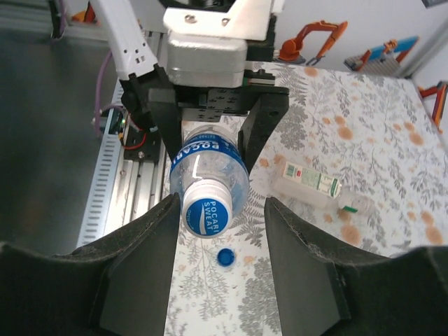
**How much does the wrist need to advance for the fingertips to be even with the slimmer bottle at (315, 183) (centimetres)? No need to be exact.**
24 cm

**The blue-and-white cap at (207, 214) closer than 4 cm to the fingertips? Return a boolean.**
true

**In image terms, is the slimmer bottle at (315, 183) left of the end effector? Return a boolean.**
false

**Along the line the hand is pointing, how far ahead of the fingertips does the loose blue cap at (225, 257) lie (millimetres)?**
111 mm

